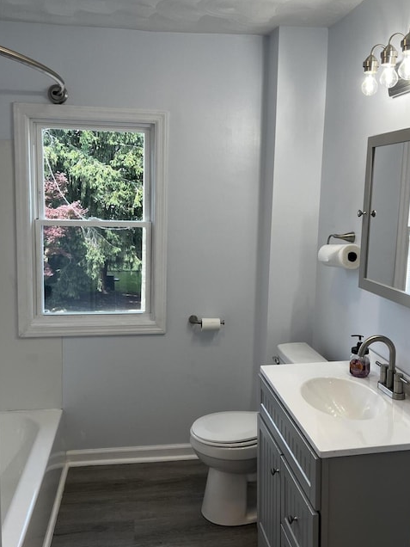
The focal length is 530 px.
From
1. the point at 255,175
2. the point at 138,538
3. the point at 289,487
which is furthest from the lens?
the point at 255,175

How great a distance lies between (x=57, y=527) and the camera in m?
2.62

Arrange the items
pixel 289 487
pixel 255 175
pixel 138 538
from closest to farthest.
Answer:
pixel 289 487, pixel 138 538, pixel 255 175

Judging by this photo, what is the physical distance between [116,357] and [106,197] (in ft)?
3.03

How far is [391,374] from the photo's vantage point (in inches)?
77.7

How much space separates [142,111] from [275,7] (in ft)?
2.91

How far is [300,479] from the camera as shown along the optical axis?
174cm

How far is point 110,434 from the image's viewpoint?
10.5 feet

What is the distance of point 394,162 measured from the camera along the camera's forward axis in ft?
6.73

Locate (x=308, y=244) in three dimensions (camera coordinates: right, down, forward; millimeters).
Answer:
(575, -161, 2936)

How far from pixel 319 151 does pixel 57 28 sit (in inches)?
60.3

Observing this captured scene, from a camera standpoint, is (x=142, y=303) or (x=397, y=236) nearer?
(x=397, y=236)

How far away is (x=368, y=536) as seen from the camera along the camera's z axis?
162 centimetres

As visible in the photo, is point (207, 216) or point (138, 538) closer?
point (138, 538)

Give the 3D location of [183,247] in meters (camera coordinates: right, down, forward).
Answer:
(-0.12, -0.15, 3.06)

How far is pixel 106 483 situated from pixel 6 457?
55 centimetres

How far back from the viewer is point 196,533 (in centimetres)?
256

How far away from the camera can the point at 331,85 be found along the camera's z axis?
273cm

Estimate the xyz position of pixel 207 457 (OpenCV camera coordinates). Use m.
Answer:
(0.01, 0.87, 2.55)

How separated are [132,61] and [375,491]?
2387 mm

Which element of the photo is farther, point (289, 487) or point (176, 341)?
point (176, 341)

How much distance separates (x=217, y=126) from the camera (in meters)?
2.98

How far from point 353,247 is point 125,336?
4.72 feet
